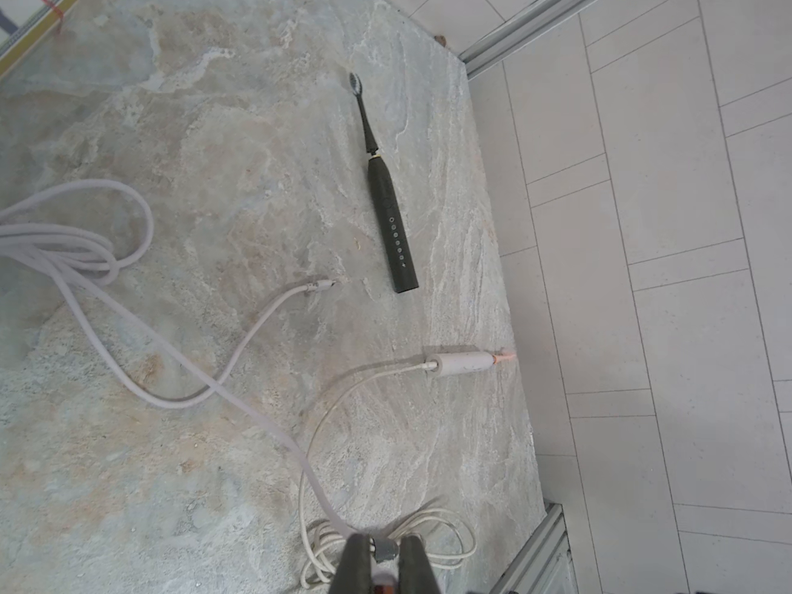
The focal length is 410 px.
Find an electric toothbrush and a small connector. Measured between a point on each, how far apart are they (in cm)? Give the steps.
Electric toothbrush: at (393, 232), depth ~ 41.7 cm
Small connector: at (324, 283), depth ~ 35.3 cm
Difference across the image ~ 8.1 cm
Depth difference = 41.7 - 35.3 = 6.4 cm
Distance = sqrt(difference across the image**2 + depth difference**2) = sqrt(8.1**2 + 6.4**2) = 10.3 cm
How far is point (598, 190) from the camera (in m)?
0.590
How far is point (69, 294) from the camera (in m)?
0.218
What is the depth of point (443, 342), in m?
0.488
